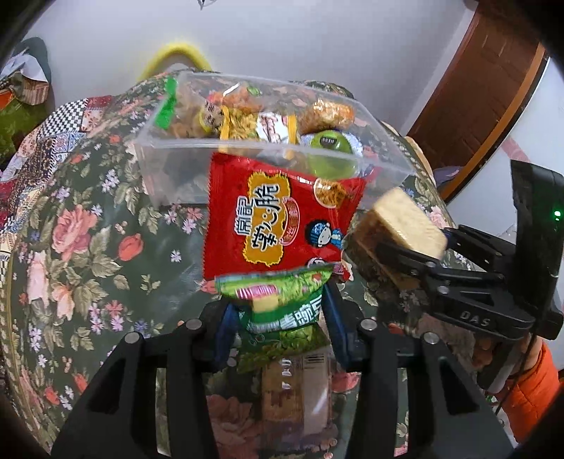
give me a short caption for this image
Two grippers handling snacks near a clear bin

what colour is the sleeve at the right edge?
Orange

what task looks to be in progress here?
Sorting or packing snack packets

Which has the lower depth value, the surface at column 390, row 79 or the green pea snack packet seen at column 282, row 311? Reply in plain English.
The green pea snack packet seen at column 282, row 311, by the look of it.

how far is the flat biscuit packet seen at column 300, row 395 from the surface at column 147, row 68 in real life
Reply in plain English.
I get 144.0 centimeters.

